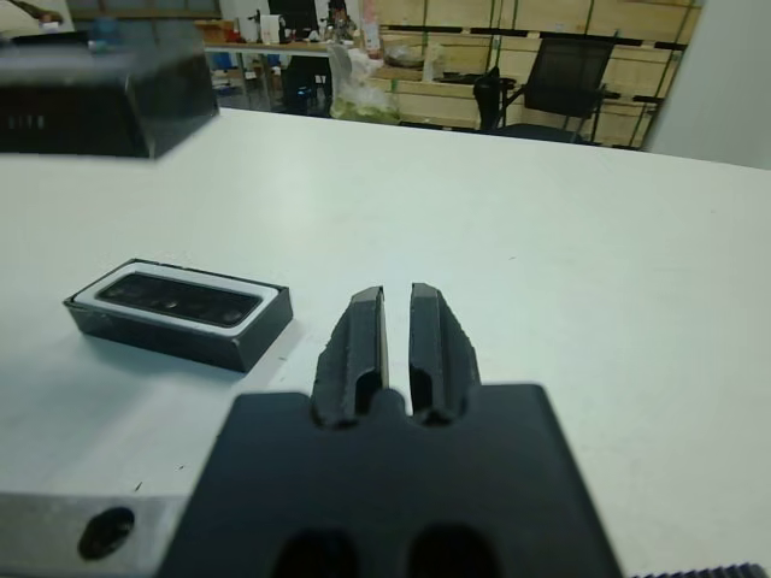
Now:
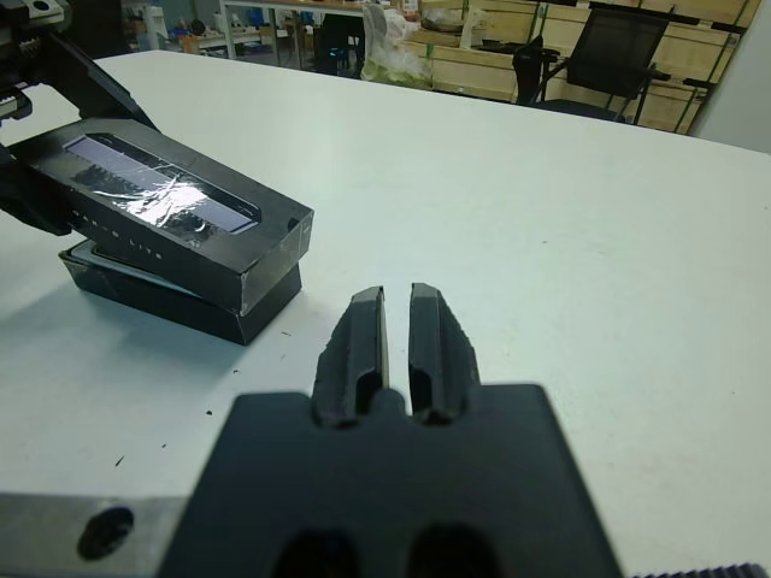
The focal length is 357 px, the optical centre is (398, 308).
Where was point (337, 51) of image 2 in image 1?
[306, 89]
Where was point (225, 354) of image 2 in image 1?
[226, 382]
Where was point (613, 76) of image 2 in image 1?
[567, 99]
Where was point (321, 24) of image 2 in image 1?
[288, 65]
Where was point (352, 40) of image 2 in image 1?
[319, 78]
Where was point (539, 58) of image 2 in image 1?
[497, 86]
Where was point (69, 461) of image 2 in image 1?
[87, 492]
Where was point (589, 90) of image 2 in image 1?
[546, 113]
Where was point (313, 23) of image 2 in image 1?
[280, 64]
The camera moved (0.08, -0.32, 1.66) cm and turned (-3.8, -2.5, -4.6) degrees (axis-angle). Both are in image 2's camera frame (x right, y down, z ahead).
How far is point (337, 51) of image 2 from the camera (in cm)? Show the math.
Same point in image 1: (306, 89)
Lens distortion: small
Corrected for the turn = (306, 89) rotated by (3.8, 2.5, 4.6) degrees = (338, 51)
Disparity in x = 338 − 337 = 1 px, too small to triangulate
Estimated depth ≈ 319.5 cm
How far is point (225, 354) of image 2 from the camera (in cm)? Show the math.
Same point in image 1: (226, 382)
Lens distortion: small
Corrected for the turn = (226, 382) rotated by (3.8, 2.5, 4.6) degrees = (242, 343)
Disparity in x = 242 − 225 = 17 px
Pixels from centre = 242 − 398 = -156 px
Depth = (focal length × move right − pixels from centre × move ahead) / disparity = (357 × 0.08 − (-156) × 1.66) / 17 = (28.56 − (-258.96)) / 17 = 287.52 / 17 = 16.9 cm
